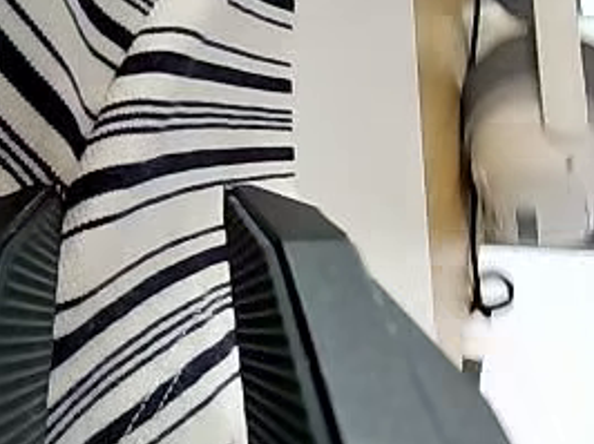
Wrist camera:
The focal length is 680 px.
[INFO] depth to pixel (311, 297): 7.0 cm.
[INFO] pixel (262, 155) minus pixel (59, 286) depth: 4.8 cm.
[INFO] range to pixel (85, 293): 10.4 cm.
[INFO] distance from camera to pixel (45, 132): 9.4 cm.
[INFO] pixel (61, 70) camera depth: 9.6 cm.
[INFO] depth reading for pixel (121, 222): 10.9 cm.
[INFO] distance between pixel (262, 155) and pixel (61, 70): 5.9 cm.
